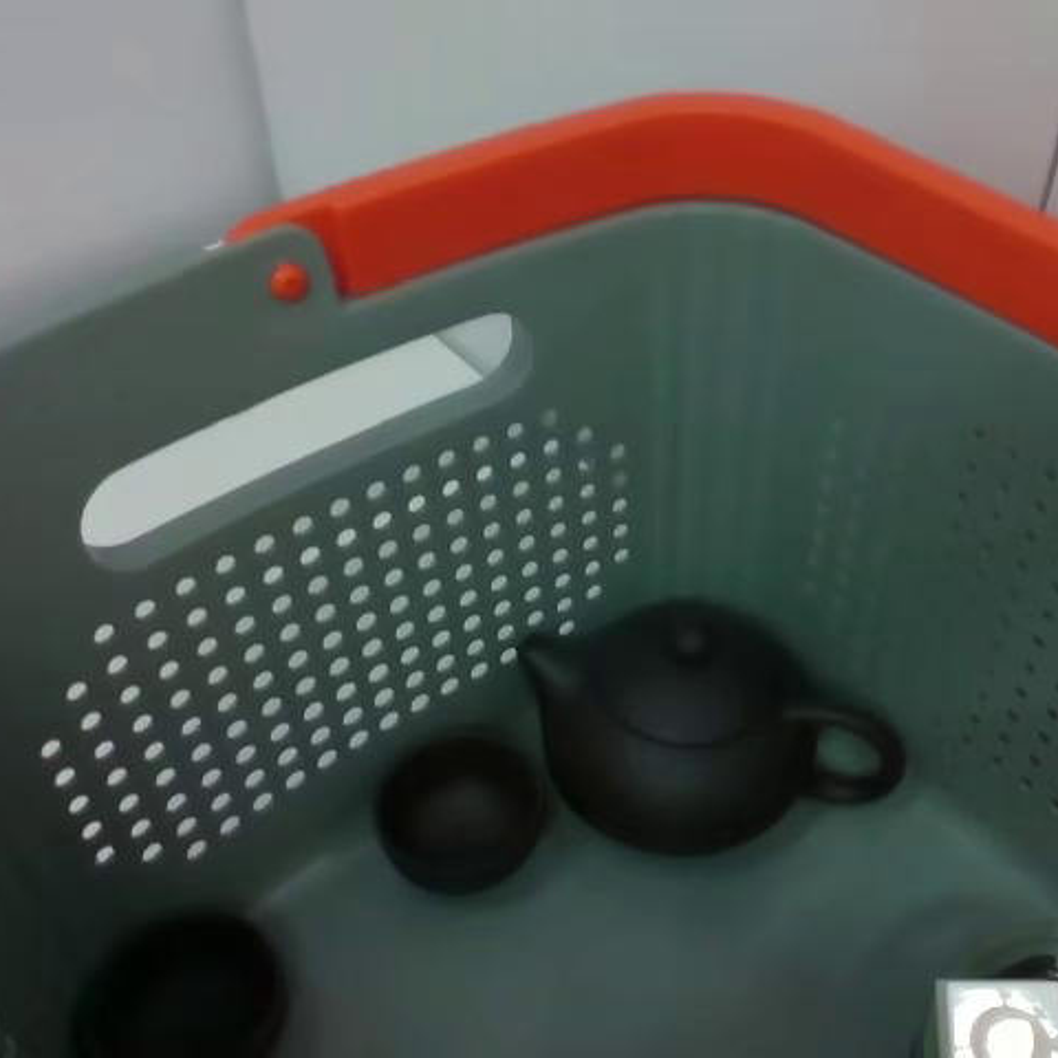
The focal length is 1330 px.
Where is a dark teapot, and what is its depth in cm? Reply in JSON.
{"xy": [684, 721], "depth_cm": 37.0}
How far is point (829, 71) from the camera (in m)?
0.37
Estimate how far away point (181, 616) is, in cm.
31.4
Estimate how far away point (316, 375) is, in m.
0.30
